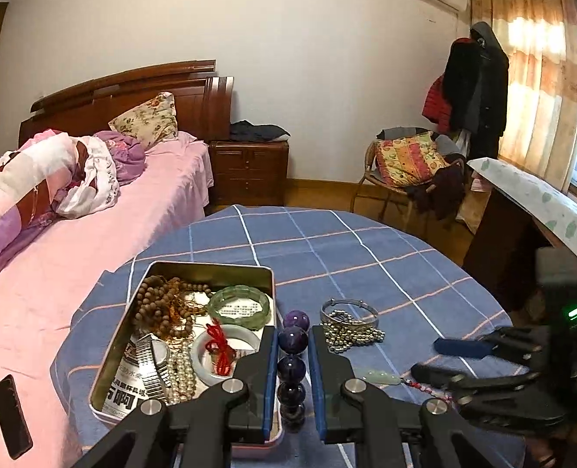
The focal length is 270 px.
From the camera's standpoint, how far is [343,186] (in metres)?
2.359

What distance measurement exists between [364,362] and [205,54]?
2155mm

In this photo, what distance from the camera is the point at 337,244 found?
0.435 metres

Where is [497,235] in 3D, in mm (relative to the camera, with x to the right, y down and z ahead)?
(1007, -29, 1011)

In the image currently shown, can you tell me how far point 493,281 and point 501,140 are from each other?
122.2 cm

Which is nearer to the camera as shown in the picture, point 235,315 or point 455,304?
point 235,315

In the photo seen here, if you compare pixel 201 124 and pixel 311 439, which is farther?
pixel 201 124

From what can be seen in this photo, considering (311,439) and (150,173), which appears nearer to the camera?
(311,439)

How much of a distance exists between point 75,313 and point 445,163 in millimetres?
1719

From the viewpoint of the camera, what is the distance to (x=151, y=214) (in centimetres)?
81.0

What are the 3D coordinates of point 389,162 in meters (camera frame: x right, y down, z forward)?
(0.597, -0.438, 1.482)

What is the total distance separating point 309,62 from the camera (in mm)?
1779

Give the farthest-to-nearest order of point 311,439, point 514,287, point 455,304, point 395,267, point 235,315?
point 514,287, point 395,267, point 455,304, point 235,315, point 311,439

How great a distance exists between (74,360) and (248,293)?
22.4cm

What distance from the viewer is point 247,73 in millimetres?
1763

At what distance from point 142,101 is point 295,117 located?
1.172m

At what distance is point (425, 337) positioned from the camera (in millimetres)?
281

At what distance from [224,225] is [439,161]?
4.562 feet

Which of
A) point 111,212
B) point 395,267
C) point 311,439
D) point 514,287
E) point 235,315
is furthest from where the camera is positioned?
point 514,287

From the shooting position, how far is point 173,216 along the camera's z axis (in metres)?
0.936

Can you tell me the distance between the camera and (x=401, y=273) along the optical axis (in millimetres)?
385

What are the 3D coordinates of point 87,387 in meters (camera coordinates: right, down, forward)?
(-0.196, 0.139, 0.170)

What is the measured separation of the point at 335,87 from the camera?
1.911 metres
